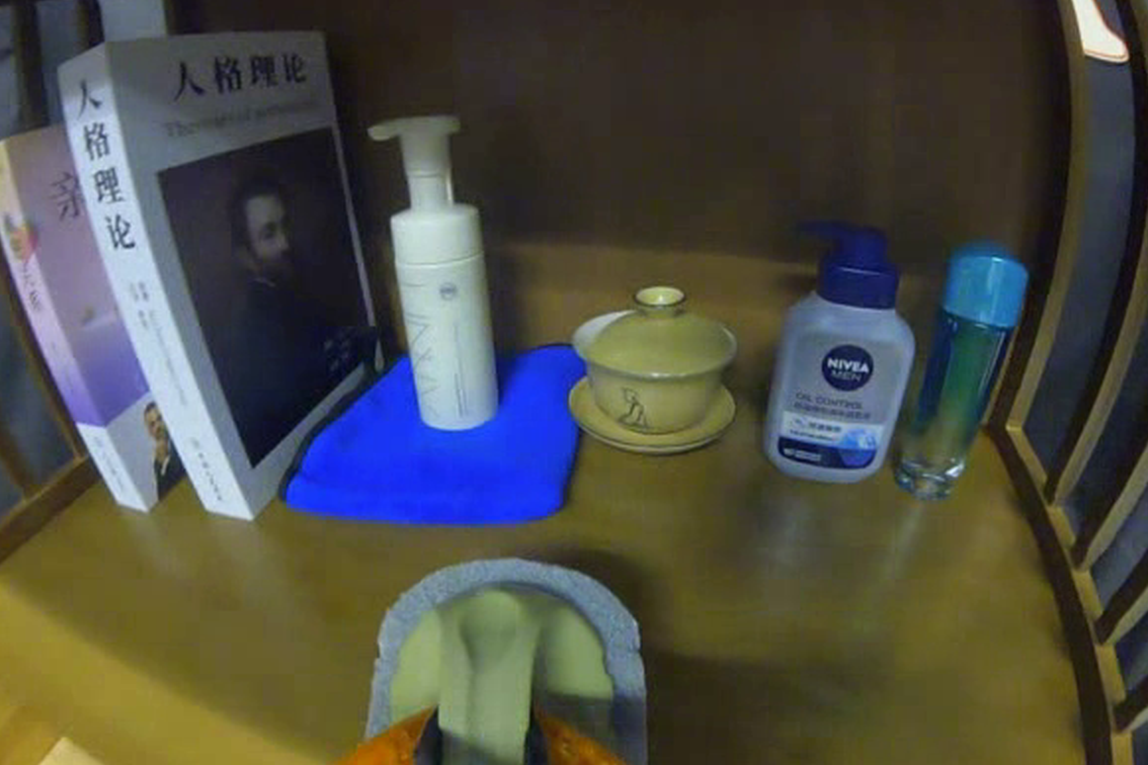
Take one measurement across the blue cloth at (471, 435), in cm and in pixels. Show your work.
Physical size ~ 13.4 cm
Endpoints: (315, 435), (577, 435)
Size in pixels = 577 - 315 = 262 px
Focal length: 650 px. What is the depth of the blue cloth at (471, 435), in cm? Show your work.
Distance = focal length * physical size / size in pixels = 650 * 13.4 / 262 = 33.2 cm
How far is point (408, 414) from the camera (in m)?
0.351
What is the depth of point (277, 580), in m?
0.278
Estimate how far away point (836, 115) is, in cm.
25.3
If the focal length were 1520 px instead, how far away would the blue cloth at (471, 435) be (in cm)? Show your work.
Distance = focal length * physical size / size in pixels = 1520 * 13.4 / 262 = 77.7 cm
